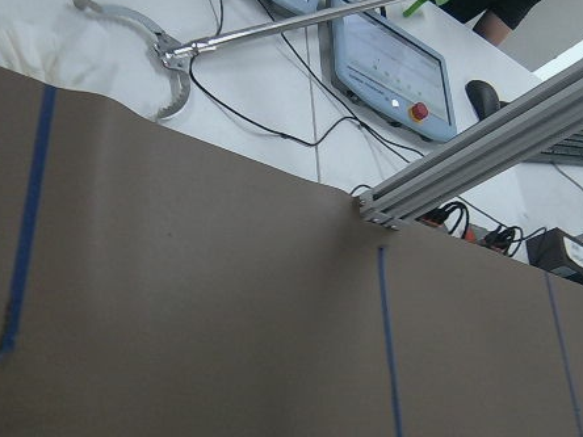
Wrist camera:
Q1. what is distance of the surface at (x=92, y=282) to the camera
Tell me briefly.
A1. The camera depth at the surface at (x=92, y=282) is 479 millimetres.

Q2. What's the distance from my viewpoint to the surface at (x=420, y=421)? Answer in a sentence.
A2. The range from the camera to the surface at (x=420, y=421) is 702 millimetres.

Q3. What's the z-distance of the surface at (x=319, y=8) from the camera? Answer in a sentence.
A3. Along the camera's viewing axis, the surface at (x=319, y=8) is 1021 millimetres out.

Q4. Distance to the surface at (x=466, y=88) exceeds distance to the surface at (x=229, y=63) by how much? Answer in a sentence.
A4. The depth gap between the surface at (x=229, y=63) and the farther surface at (x=466, y=88) is 450 millimetres.

Q5. Estimate depth: the surface at (x=105, y=189). Answer in a sentence.
A5. The camera sees the surface at (x=105, y=189) at a depth of 516 millimetres.

Q6. Depth estimate for the surface at (x=9, y=120), please. Answer in a sentence.
A6. The surface at (x=9, y=120) has a depth from the camera of 478 millimetres.

Q7. The surface at (x=105, y=189) from the surface at (x=319, y=8), distance? Answer in a sentence.
A7. A straight line from the surface at (x=105, y=189) to the surface at (x=319, y=8) would be 632 millimetres long.

Q8. Judging from the image, how far is the surface at (x=420, y=421) from the surface at (x=9, y=120)? Answer in a sentence.
A8. The actual distance between the surface at (x=420, y=421) and the surface at (x=9, y=120) is close to 534 millimetres.

